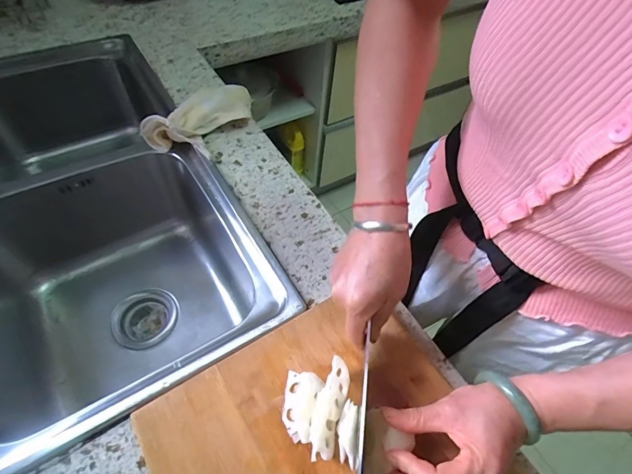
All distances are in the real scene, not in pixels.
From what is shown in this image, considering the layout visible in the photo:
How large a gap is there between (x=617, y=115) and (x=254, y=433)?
37.1 centimetres

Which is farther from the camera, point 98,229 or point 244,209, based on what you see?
point 98,229

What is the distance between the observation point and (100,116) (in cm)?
85.9

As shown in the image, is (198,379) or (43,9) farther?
(43,9)

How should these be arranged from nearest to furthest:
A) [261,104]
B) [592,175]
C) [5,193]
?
[592,175], [5,193], [261,104]

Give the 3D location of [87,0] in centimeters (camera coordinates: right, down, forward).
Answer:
(-52.6, -54.4, 84.1)

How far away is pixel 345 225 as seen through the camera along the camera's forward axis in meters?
1.524

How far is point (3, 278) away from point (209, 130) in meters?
0.406

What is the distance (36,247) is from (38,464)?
1.248 feet

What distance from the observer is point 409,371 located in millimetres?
402

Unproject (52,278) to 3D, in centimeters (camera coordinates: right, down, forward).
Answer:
(-46.2, 7.3, 64.1)

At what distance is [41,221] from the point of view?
587mm

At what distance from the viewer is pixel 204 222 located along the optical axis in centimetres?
75.9

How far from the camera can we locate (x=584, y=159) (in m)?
0.194

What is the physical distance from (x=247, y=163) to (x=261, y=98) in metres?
0.590

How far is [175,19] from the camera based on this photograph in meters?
0.850

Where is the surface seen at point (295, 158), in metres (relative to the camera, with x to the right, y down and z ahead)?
(-0.077, -0.304, 1.406)

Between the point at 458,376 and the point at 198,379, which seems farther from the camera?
the point at 458,376

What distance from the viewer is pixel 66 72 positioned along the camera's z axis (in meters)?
0.737

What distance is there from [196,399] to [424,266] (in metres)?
0.296

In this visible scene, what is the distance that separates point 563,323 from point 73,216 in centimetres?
71.1

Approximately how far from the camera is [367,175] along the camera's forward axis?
338 mm

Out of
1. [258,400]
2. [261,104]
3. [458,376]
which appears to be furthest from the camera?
[261,104]
